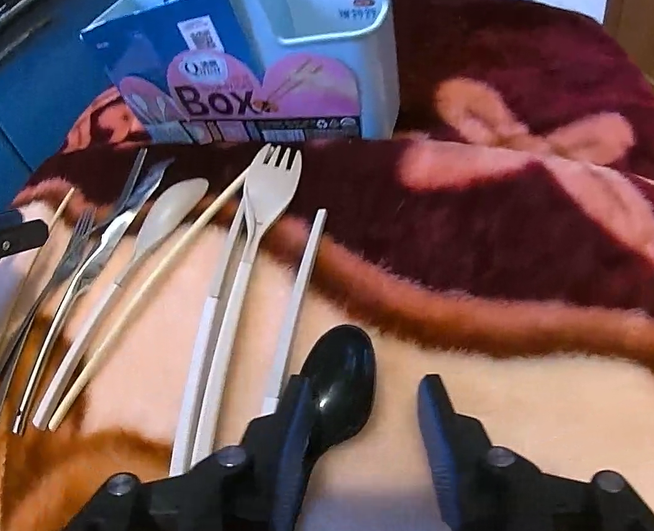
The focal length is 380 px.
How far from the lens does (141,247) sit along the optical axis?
0.623 feet

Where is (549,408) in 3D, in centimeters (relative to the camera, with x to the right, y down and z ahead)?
(7.5, 4.8, 10.7)

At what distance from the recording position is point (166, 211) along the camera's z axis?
0.199m

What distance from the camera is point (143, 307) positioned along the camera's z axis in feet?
0.560

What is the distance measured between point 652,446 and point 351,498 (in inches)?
4.32

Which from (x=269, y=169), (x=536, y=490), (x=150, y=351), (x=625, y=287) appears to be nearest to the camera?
(x=536, y=490)

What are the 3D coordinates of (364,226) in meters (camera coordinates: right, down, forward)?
(0.016, -0.017, 0.168)

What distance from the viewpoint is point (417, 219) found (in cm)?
16.5

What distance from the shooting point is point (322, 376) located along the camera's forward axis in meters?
0.118

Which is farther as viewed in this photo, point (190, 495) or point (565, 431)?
point (565, 431)

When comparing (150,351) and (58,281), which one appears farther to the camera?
(58,281)

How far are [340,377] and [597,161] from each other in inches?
8.12

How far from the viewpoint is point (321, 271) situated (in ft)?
0.522

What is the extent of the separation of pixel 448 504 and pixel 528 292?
9.4 cm

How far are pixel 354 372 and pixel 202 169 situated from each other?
0.166 m

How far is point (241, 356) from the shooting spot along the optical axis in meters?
0.144

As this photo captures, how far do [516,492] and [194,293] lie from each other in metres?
0.150

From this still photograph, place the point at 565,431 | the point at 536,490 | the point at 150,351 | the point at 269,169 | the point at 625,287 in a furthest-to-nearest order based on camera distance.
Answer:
the point at 269,169 → the point at 150,351 → the point at 625,287 → the point at 565,431 → the point at 536,490

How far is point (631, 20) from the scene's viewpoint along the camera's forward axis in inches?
29.29

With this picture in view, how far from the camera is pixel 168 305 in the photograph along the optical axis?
0.168 m

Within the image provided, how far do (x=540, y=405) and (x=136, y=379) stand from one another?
0.534ft

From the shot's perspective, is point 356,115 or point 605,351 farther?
point 356,115

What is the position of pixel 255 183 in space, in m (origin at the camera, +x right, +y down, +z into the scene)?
(-0.036, -0.041, 0.186)
